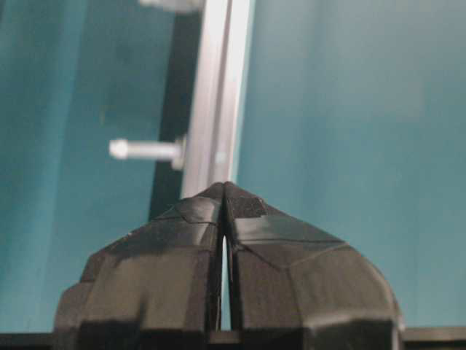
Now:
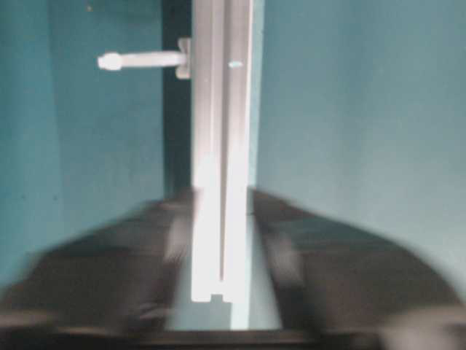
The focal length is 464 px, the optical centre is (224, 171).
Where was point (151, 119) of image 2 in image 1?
[134, 212]
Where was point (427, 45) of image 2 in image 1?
[369, 170]
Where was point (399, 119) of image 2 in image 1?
[349, 229]
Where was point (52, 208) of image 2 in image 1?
[24, 289]
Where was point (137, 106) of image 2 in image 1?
[124, 199]
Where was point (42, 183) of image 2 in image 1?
[20, 262]
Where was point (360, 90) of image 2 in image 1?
[316, 202]
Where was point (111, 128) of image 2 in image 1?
[97, 217]
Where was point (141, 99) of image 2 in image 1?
[129, 193]
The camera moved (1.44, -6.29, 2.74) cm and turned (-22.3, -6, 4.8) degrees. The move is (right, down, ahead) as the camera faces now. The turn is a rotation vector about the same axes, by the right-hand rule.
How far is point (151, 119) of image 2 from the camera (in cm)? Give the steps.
In image 1: (134, 212)
Lens distortion: small
With the camera's turn undone = (134, 212) rotated by (22.3, 6, -4.8) degrees = (178, 33)
Parallax in y = 33 - 119 = -86 px
Pixels from centre = 33 - 171 = -138 px
Depth = (focal length * move down - pixels from centre * move ahead) / parallax = (464 * (-6.29) - (-138) * 2.74) / (-86) = (-2918.56 - (-378.12)) / (-86) = -2540.44 / (-86) = 29.5 cm
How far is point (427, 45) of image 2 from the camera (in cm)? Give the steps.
In image 1: (369, 170)
Lens distortion: small
With the camera's turn undone = (369, 170) rotated by (22.3, 6, -4.8) degrees = (432, -41)
Parallax in y = -41 - 45 = -86 px
Pixels from centre = -41 - 171 = -212 px
Depth = (focal length * move down - pixels from centre * move ahead) / parallax = (464 * (-6.29) - (-212) * 2.74) / (-86) = (-2918.56 - (-580.88)) / (-86) = -2337.68 / (-86) = 27.2 cm
